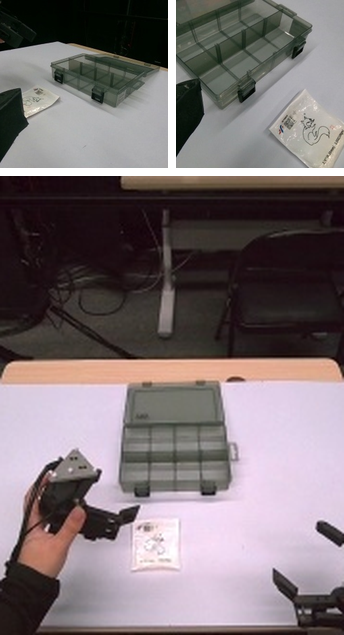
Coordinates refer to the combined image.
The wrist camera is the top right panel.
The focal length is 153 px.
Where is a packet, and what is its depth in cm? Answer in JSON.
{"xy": [311, 131], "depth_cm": 19.0}
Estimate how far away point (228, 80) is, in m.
0.220
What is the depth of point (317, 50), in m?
0.283
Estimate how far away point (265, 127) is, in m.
0.190
